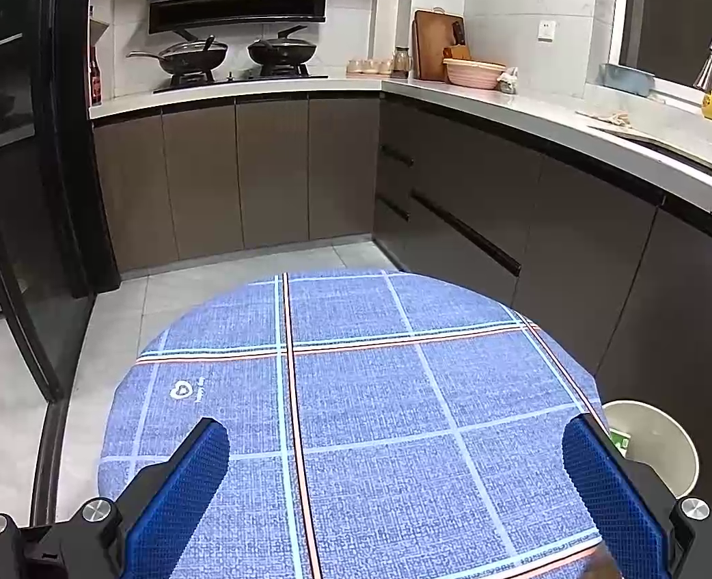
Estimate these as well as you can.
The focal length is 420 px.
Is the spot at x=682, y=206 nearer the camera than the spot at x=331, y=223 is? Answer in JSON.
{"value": true}

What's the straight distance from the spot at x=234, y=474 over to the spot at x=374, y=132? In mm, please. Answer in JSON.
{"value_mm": 1698}

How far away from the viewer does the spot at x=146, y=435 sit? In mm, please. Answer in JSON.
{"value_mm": 373}

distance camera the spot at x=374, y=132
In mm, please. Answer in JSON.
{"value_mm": 1791}

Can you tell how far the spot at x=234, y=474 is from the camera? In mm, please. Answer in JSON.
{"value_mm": 346}

